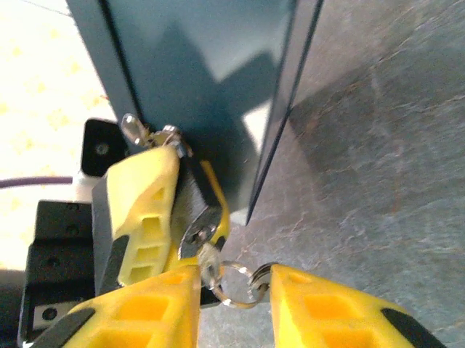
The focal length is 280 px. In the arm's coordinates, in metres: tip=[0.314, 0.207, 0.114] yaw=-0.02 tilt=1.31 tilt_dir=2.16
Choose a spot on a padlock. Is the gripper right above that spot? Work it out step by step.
Padlock: at (197, 206)
Where the gripper would land: (428, 286)
Error right in the picture ≈ -0.002 m
Error up in the picture ≈ 0.024 m
Picture right, in the arm's axes = (cos(yaw), sin(yaw)) = (cos(-0.02), sin(-0.02)) = (1.000, -0.020)
Picture up, in the arm's axes = (-sin(yaw), cos(yaw)) = (0.020, 1.000)
Move = error right · picture right + error up · picture up = -0.002 · (1.000, -0.020) + 0.024 · (0.020, 1.000) = (-0.002, 0.024) m
Goal = tip + move = (0.314, 0.207) + (-0.002, 0.024) = (0.312, 0.231) m
Distance to move = √((-0.002)² + 0.024²) = 0.024 m
Lined up (within 0.02 m)? 0.024 ≥ 0.02, so no
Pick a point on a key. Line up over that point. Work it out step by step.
Key: at (209, 264)
Where the gripper would land: (428, 286)
Error right in the picture ≈ -0.010 m
Error up in the picture ≈ 0.006 m
Picture right, in the arm's axes = (cos(yaw), sin(yaw)) = (cos(-0.02), sin(-0.02)) = (1.000, -0.020)
Picture up, in the arm's axes = (-sin(yaw), cos(yaw)) = (0.020, 1.000)
Move = error right · picture right + error up · picture up = -0.010 · (1.000, -0.020) + 0.006 · (0.020, 1.000) = (-0.010, 0.006) m
Goal = tip + move = (0.314, 0.207) + (-0.010, 0.006) = (0.304, 0.213) m
Distance to move = √((-0.010)² + 0.006²) = 0.012 m
Lined up already (within 0.02 m)? 0.012 < 0.02, so yes
